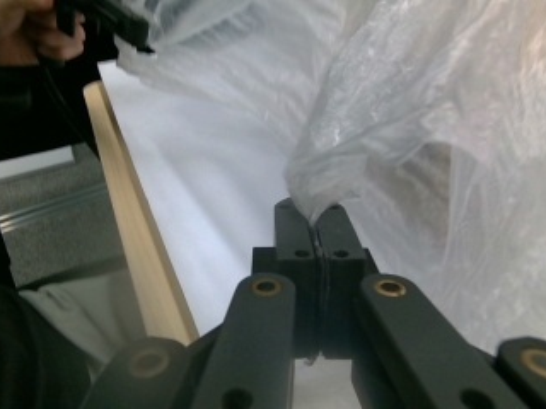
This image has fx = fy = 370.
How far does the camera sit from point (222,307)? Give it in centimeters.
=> around 22.0 cm
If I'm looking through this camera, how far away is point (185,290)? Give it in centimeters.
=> around 23.1 cm
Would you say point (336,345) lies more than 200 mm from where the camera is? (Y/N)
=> N
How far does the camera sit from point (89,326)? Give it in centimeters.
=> around 33.2 cm
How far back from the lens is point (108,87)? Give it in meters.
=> around 0.460 m
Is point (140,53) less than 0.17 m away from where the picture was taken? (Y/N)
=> N
